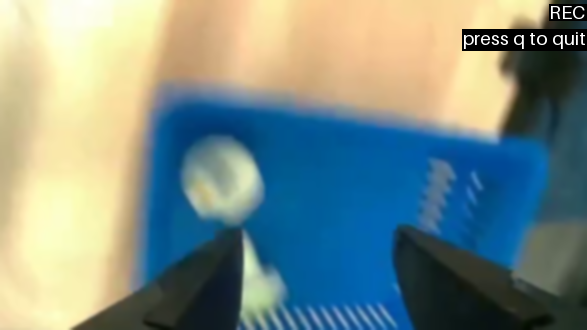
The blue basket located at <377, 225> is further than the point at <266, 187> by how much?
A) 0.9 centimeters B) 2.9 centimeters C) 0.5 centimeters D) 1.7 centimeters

B) 2.9 centimeters

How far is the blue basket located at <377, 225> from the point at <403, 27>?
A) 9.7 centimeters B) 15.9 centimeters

A) 9.7 centimeters

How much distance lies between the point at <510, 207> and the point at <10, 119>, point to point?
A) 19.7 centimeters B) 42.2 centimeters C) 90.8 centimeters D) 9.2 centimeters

A) 19.7 centimeters

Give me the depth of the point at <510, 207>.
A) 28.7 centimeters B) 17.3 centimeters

B) 17.3 centimeters

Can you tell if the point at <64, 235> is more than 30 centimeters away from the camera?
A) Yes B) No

B) No

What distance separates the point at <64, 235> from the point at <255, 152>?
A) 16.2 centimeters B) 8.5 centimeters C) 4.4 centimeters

B) 8.5 centimeters

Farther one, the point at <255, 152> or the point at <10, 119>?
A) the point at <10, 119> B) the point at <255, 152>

B) the point at <255, 152>

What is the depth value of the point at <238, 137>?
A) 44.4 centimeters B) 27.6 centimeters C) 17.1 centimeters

C) 17.1 centimeters

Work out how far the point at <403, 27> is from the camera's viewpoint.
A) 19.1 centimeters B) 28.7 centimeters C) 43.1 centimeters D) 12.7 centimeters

A) 19.1 centimeters

